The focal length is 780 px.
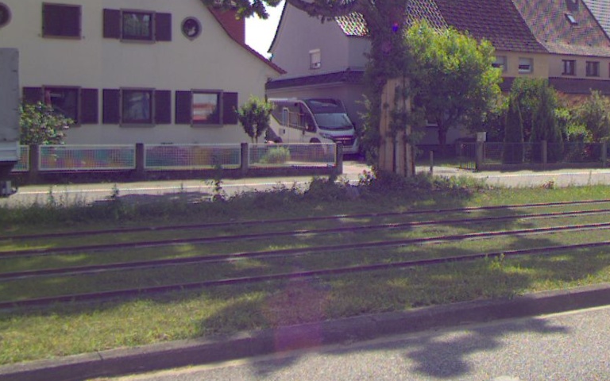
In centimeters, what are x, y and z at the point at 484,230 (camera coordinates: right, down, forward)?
(258, 55, 1108)

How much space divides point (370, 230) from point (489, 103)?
2522 cm

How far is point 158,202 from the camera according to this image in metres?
13.5

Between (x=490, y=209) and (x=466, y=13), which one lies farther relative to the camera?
(x=466, y=13)

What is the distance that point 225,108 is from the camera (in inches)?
1193

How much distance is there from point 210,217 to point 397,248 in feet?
12.9

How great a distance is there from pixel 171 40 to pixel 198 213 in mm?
17174

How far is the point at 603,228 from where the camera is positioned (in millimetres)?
11271

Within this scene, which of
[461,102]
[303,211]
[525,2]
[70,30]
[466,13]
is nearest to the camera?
[303,211]

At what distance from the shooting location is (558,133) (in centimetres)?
3313

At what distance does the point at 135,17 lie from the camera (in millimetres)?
29147

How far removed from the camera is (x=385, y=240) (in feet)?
33.8

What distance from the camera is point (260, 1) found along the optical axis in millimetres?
22868

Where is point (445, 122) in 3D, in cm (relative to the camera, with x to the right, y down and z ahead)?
(722, -333, 3963)

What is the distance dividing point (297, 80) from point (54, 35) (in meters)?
15.6

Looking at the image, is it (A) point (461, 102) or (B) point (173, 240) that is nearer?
(B) point (173, 240)

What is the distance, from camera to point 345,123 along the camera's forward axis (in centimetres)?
3477

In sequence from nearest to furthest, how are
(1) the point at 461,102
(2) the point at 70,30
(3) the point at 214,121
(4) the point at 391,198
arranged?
1. (4) the point at 391,198
2. (2) the point at 70,30
3. (3) the point at 214,121
4. (1) the point at 461,102

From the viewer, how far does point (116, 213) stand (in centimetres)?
1296

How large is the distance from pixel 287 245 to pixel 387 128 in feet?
27.2

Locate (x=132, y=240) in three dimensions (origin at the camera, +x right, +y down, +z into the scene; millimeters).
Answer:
(-2215, 603, 10477)

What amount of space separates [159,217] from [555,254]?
21.4ft
